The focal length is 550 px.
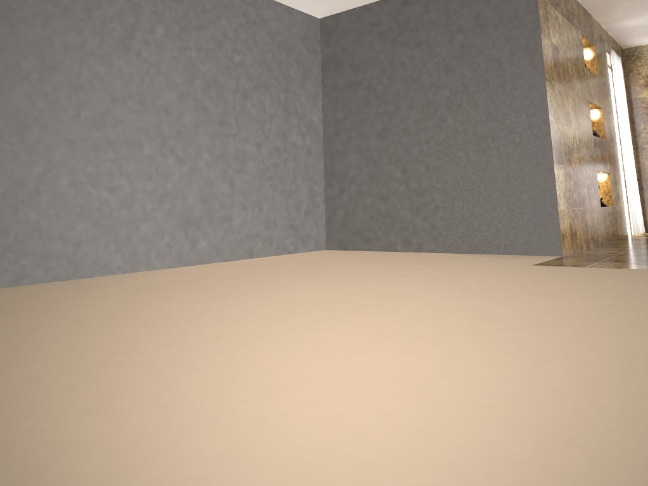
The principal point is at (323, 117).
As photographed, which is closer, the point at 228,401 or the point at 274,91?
the point at 228,401

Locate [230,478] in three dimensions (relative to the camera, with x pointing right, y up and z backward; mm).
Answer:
(-144, -556, -841)

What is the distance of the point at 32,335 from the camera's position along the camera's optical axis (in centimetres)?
192

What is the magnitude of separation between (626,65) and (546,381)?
7397mm

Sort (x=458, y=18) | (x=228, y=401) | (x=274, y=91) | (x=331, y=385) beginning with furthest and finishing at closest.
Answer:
(x=274, y=91) > (x=458, y=18) > (x=331, y=385) > (x=228, y=401)

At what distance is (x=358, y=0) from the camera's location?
557cm

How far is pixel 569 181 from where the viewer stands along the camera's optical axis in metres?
4.62

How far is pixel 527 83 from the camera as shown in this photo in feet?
14.9

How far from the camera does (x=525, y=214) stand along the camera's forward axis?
4433 mm

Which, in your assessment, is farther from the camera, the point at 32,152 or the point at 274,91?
the point at 274,91

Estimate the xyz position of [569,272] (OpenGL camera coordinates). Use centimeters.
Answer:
(146, -92, -324)

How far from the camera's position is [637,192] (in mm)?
6780

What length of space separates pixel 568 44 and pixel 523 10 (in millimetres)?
879

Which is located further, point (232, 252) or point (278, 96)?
point (278, 96)

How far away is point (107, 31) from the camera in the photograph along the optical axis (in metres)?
4.00

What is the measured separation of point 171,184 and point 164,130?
424 mm

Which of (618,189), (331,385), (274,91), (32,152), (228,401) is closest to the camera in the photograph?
(228,401)

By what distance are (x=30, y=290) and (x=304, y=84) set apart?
3.25 m

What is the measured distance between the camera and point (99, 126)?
386 centimetres

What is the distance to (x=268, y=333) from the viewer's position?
1842mm

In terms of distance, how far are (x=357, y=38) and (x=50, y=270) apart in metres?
3.54

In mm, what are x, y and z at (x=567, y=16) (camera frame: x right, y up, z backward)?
(2374, 978, -5323)

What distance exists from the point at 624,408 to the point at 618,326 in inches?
31.8
